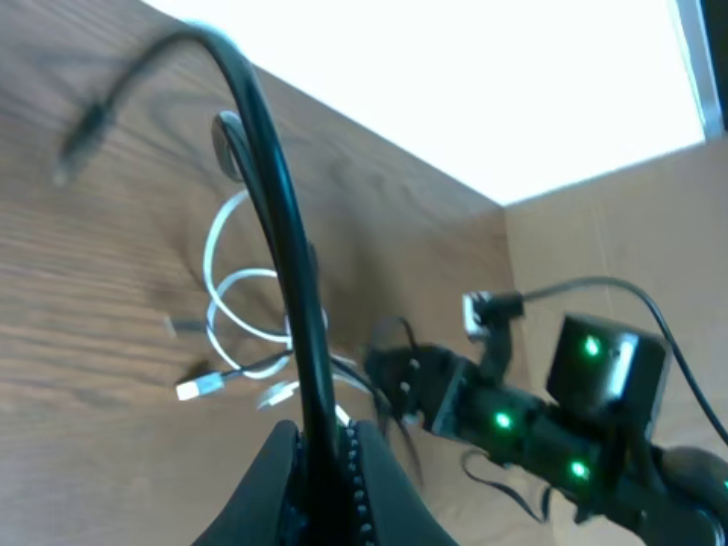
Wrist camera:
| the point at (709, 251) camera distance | 83 cm. |
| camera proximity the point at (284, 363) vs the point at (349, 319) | The point at (284, 363). |
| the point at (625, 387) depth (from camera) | 33 cm. |
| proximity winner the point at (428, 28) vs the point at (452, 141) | The point at (428, 28). |
